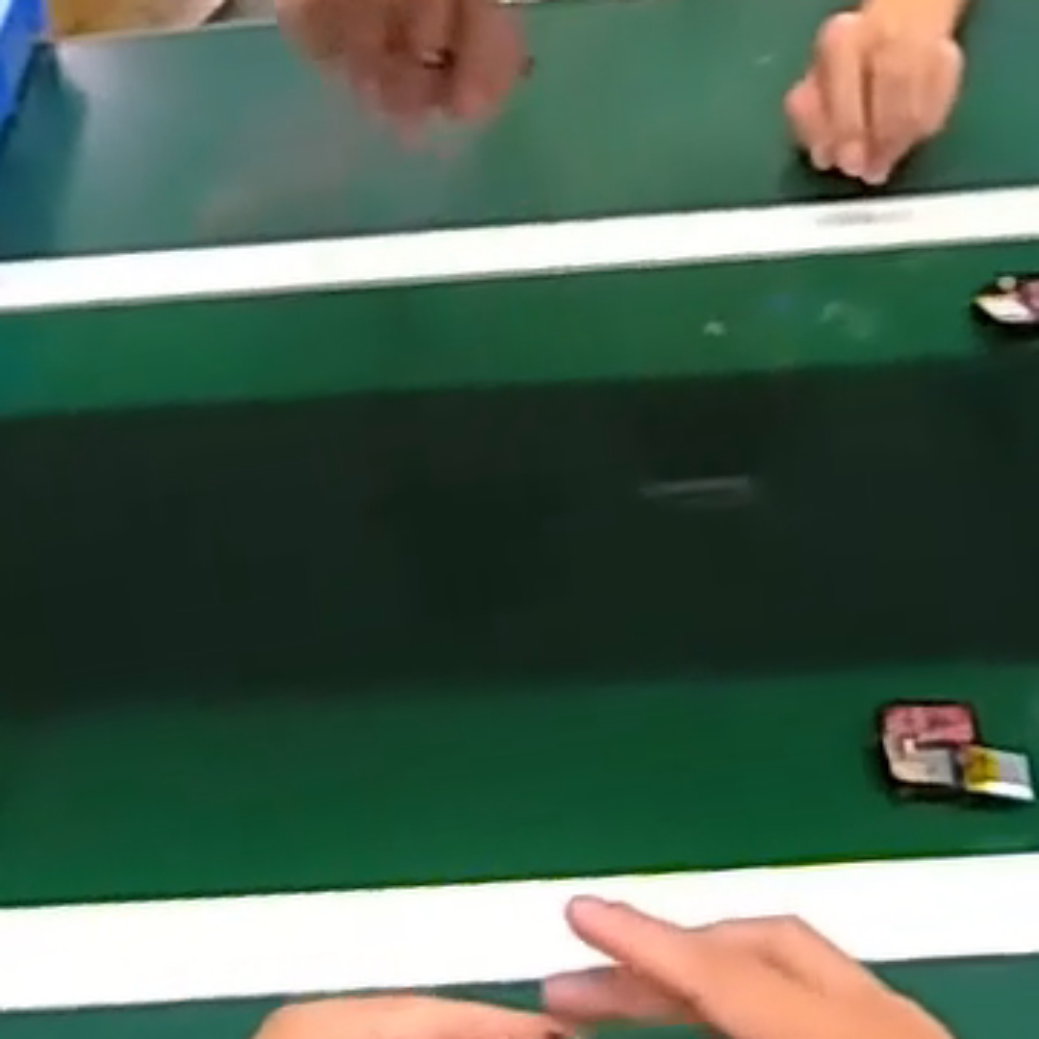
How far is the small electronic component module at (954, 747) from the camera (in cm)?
62.5
